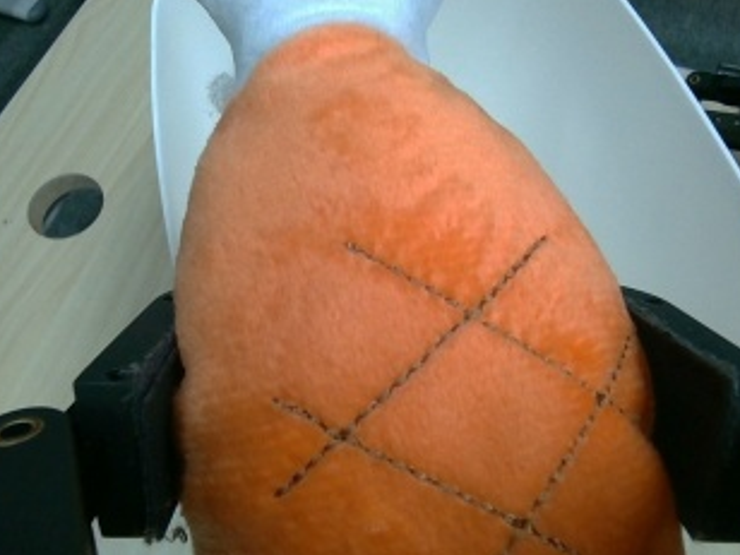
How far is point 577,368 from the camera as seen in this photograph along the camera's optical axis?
70mm

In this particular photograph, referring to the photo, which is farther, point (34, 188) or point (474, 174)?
point (34, 188)

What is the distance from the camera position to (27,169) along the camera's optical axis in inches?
13.50

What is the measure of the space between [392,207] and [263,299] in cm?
2.1

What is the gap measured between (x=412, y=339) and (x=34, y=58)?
1470 millimetres

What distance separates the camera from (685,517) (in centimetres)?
7.5

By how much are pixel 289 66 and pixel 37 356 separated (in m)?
0.295

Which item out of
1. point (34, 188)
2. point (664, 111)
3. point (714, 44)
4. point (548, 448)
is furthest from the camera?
point (714, 44)

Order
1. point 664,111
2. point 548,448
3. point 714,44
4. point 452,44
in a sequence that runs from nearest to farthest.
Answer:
point 548,448 → point 664,111 → point 452,44 → point 714,44

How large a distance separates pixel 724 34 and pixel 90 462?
1.600 ft

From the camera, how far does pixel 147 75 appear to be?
0.372m

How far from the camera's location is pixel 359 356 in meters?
0.064

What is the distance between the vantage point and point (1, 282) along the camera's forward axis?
31.3 centimetres

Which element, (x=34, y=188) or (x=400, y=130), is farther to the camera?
(x=34, y=188)

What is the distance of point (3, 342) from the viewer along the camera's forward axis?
30.0 cm

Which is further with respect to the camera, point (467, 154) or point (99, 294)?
point (99, 294)

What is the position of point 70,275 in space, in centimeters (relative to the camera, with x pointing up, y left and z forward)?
(0.1, 18.5, 31.6)

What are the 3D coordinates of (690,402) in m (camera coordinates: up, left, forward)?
(-0.018, -0.045, 0.074)

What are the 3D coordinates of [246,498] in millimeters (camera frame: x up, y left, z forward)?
(-28, 15, 64)

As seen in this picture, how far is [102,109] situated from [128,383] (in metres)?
0.361

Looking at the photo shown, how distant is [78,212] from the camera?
0.353m

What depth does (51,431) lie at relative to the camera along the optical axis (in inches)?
2.43
